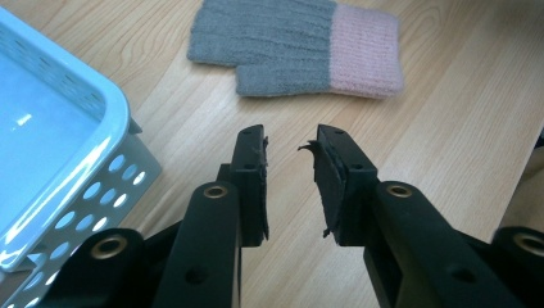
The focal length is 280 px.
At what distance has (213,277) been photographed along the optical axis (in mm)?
52

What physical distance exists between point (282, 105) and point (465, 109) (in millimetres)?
140

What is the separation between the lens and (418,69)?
22.0 centimetres

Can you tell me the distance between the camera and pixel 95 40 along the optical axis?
208mm

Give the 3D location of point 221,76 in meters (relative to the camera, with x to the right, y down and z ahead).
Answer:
(-0.037, -0.057, 0.205)

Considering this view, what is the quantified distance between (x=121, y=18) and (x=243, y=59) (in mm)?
105

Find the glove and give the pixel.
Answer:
(298,49)

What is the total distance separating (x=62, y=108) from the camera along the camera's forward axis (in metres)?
0.185

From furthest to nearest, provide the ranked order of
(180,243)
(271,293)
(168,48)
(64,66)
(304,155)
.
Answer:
(168,48)
(304,155)
(271,293)
(64,66)
(180,243)

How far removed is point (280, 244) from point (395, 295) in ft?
0.363

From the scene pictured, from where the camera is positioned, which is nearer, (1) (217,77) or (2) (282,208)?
(2) (282,208)

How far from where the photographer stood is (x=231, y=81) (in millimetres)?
204

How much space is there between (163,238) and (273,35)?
0.180 meters

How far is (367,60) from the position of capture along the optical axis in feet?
0.659

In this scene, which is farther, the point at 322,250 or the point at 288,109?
the point at 288,109

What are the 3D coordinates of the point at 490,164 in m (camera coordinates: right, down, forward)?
(0.156, 0.008, 0.197)

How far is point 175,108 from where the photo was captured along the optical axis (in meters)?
0.194

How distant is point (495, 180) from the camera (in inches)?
7.61
